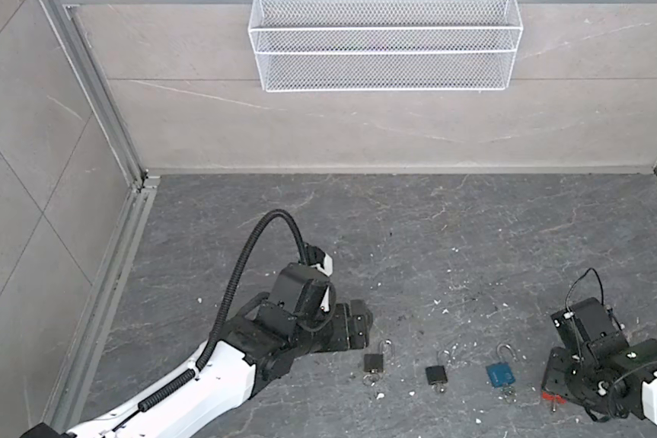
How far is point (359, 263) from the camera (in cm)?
108.1
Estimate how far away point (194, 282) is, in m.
1.06
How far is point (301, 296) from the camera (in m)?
0.65
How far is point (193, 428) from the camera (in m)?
0.53
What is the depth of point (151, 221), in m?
1.15
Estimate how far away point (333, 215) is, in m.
1.16
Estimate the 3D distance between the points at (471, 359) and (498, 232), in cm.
29.0
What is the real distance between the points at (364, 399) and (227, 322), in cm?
36.3
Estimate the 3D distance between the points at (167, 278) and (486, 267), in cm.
61.5
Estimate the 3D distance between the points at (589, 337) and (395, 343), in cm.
37.5
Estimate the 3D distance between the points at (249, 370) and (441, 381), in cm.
43.5
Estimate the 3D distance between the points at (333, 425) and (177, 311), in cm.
36.0
